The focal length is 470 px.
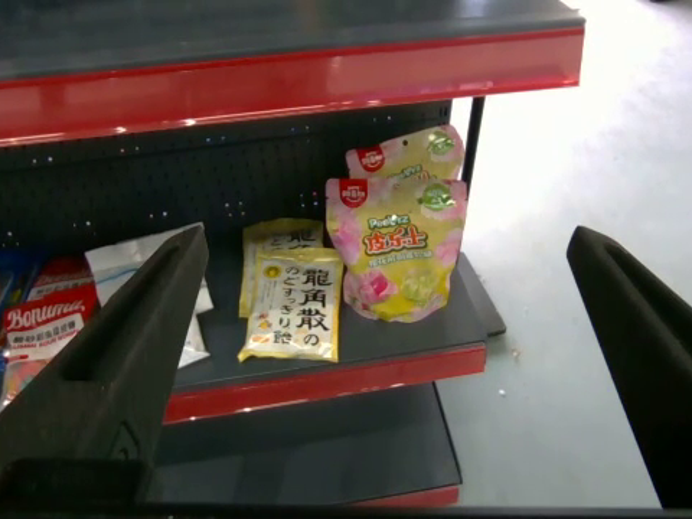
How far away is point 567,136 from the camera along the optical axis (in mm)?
1823

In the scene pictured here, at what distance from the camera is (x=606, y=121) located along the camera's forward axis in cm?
188.6

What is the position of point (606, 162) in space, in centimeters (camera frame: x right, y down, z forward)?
(95.2, -35.5, 172.6)

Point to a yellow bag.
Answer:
(300, 304)

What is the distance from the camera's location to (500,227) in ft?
4.998

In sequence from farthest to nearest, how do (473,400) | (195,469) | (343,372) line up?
(473,400) > (195,469) > (343,372)

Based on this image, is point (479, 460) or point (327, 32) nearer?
point (327, 32)

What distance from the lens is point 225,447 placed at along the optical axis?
972mm

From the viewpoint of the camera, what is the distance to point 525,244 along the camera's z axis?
1.477 meters

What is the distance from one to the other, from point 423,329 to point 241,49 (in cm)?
45.8

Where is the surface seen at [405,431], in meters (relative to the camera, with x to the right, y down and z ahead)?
(0.125, 0.360, 0.986)

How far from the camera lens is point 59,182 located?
70.9cm

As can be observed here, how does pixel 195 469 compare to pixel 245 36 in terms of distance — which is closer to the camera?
pixel 245 36

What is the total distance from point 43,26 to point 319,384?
0.482 meters

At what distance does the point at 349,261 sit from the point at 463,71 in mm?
328

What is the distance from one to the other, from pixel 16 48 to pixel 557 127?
188.8 centimetres

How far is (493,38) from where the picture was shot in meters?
0.327

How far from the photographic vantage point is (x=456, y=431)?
3.586 ft
